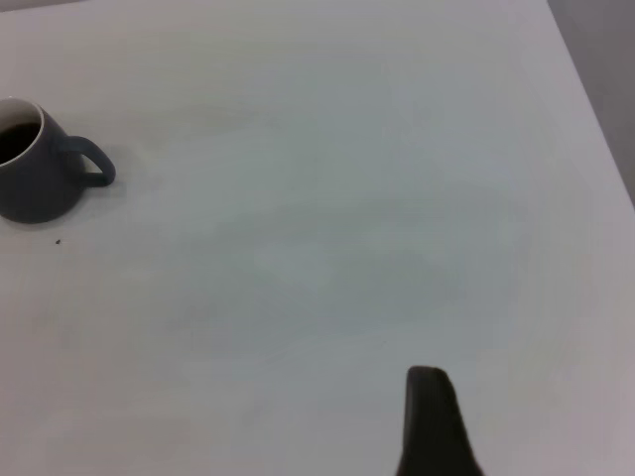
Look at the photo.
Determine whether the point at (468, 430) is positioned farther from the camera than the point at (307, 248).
No.
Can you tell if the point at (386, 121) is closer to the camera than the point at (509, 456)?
No.
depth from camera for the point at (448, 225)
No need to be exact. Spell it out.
Five hundred forty-eight millimetres.
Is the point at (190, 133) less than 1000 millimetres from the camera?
Yes.
